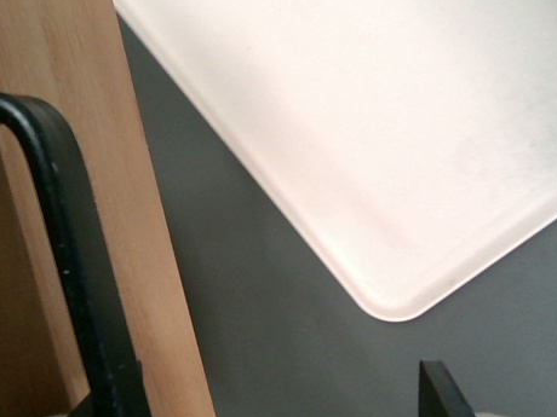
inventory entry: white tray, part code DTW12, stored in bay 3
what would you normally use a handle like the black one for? gripping and pulling something open
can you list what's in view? white tray-like panel, black handle, wooden board, dark grey surface, black gripper tip
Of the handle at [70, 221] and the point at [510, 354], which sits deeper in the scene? the point at [510, 354]
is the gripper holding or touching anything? nothing that can be seen
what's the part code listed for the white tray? the part code listed for the white tray is DTW12.
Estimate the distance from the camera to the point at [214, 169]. ~39.6 cm
